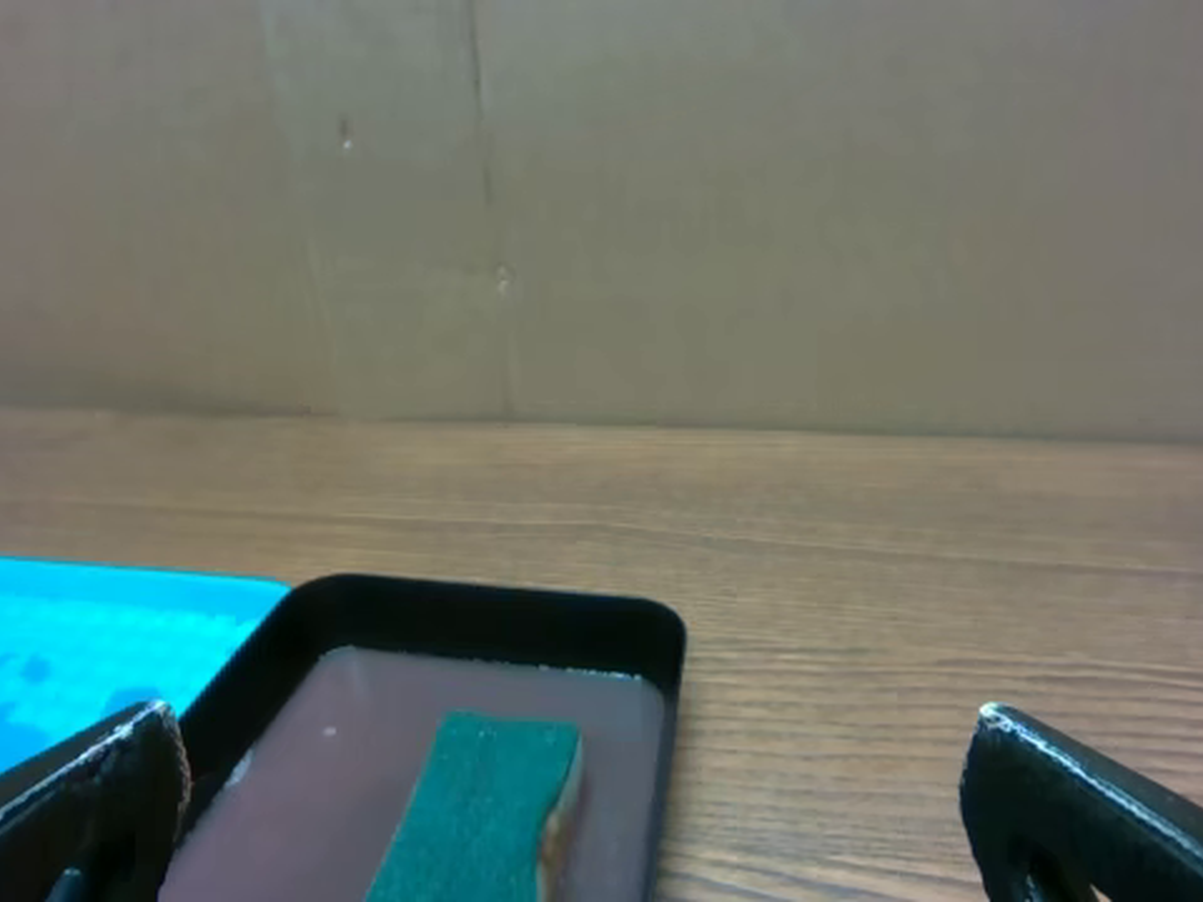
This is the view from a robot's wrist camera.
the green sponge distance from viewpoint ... 27.4 cm
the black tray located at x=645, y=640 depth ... 36.2 cm
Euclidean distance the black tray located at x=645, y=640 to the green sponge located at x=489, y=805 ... 11.2 cm
